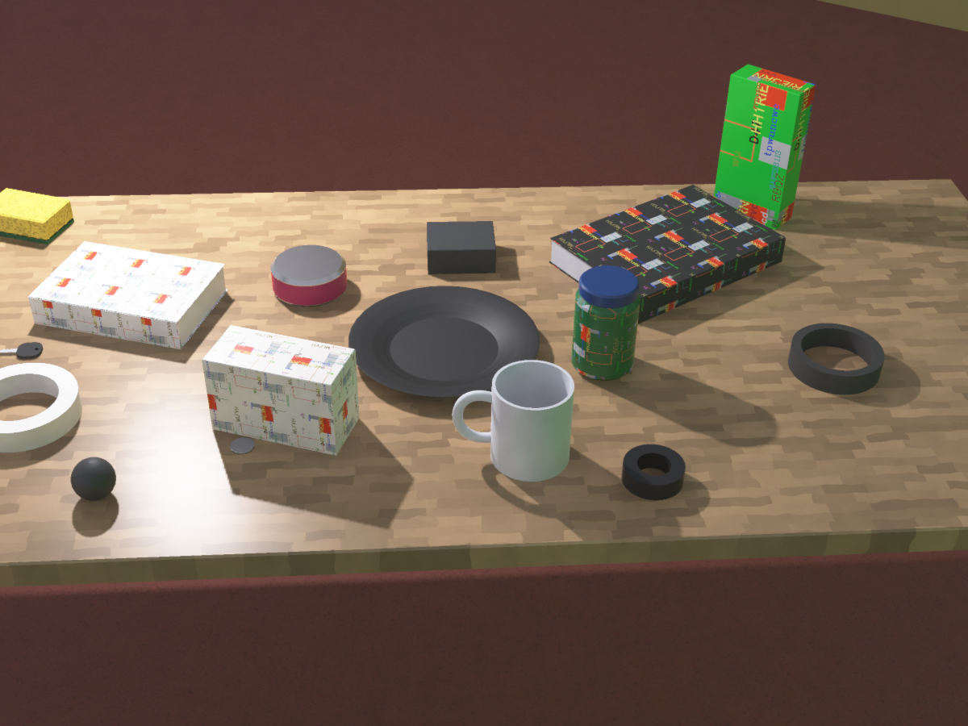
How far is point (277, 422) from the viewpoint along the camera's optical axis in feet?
3.897

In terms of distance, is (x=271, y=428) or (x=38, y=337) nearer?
(x=271, y=428)

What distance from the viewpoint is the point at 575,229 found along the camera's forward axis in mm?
1475

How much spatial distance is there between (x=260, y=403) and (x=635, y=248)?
499mm

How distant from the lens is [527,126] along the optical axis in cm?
323.8

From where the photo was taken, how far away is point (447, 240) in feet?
4.762

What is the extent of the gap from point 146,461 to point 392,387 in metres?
0.249

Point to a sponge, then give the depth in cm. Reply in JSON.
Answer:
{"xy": [33, 216], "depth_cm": 148.4}

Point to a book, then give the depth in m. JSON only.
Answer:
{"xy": [672, 248], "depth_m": 1.444}

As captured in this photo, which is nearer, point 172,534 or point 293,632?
point 172,534

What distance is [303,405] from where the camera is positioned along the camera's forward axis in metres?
1.164

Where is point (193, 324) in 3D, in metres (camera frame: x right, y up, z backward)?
(-0.317, 0.042, -1.351)

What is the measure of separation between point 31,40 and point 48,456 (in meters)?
2.828

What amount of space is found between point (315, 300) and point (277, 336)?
0.630ft

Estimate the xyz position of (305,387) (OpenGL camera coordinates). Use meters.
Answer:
(-0.166, -0.023, -1.151)

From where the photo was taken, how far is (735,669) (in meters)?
1.806

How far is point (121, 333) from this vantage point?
133.6cm

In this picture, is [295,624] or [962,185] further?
[962,185]

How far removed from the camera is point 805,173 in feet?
10.006
